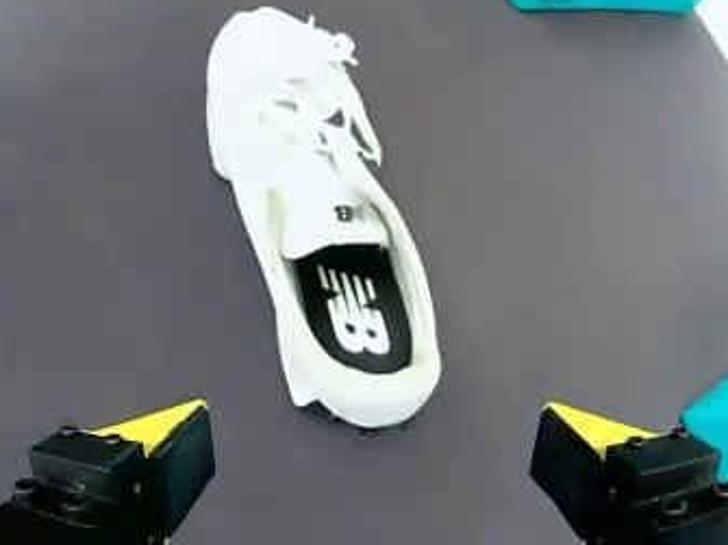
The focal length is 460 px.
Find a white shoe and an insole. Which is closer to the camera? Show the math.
White shoe: at (290, 129), depth ≈ 24.1 cm
Insole: at (353, 298), depth ≈ 26.7 cm
Comparison: 24.1 < 26.7
Closer: white shoe
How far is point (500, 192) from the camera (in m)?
0.343
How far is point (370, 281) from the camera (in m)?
0.269
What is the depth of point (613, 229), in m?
0.351
